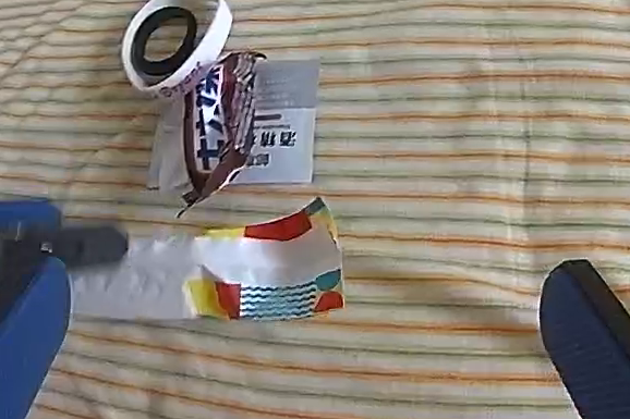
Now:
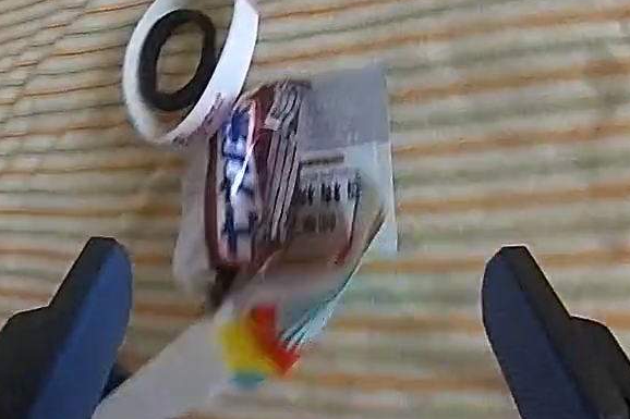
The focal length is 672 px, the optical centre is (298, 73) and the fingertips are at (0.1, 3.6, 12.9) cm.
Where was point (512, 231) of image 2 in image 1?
[395, 176]
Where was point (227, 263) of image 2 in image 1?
[201, 174]
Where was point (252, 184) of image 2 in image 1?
[220, 121]
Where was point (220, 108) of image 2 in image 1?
[198, 70]
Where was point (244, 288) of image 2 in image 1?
[204, 200]
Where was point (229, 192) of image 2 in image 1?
[203, 126]
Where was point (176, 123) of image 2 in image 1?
[160, 80]
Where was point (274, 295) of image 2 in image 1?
[223, 207]
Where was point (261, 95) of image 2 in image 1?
[229, 59]
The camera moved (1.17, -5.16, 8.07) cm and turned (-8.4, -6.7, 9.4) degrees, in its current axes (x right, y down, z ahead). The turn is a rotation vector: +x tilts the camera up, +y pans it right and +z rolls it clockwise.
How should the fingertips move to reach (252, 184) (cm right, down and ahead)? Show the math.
Same point in image 1: (220, 121)
Lens distortion: small
Without the rotation = (220, 121) rotated by (8.4, 6.7, -9.4) degrees = (299, 28)
Shift in y = 28 - 184 = -156 px
Pixels from centre = 28 - 73 = -45 px
Depth = (focal length × move down - pixels from centre × move ahead) / shift = (672 × (-5.16) - (-45) × 8.07) / (-156) = (-3467.52 - (-363.15)) / (-156) = -3104.37 / (-156) = 19.9 cm
Right of the camera = (x - centre x) × depth / focal length = (252 - 298) × 19.9 / 672 = -1.4 cm
Down from the camera = (y - centre y) × depth / focal length = (184 - 73) × 19.9 / 672 = 3.3 cm
From the fingertips = (right, down, depth) - fingertips = (-1.4, 3.3, 19.9) - (0.1, 3.6, 12.9) = (-1.5, -0.3, 7.0) cm
Would closing now pinch that exact spot? no
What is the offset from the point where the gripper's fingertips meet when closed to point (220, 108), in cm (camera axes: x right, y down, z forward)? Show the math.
Same point in image 1: (198, 70)
Lens distortion: small
Without the rotation = (198, 70) rotated by (8.4, 6.7, -9.4) degrees = (269, -18)
Shift in y = -18 - 108 = -126 px
Pixels from centre = -18 - 73 = -91 px
Depth = (focal length × move down - pixels from centre × move ahead) / shift = (672 × (-5.16) - (-91) × 8.07) / (-126) = (-3467.52 - (-734.37)) / (-126) = -2733.15 / (-126) = 21.7 cm
Right of the camera = (x - centre x) × depth / focal length = (220 - 298) × 21.7 / 672 = -2.5 cm
Down from the camera = (y - centre y) × depth / focal length = (108 - 73) × 21.7 / 672 = 1.1 cm
From the fingertips = (right, down, depth) - fingertips = (-2.5, 1.1, 21.7) - (0.1, 3.6, 12.9) = (-2.6, -2.5, 8.8) cm
Would closing now pinch that exact spot? no
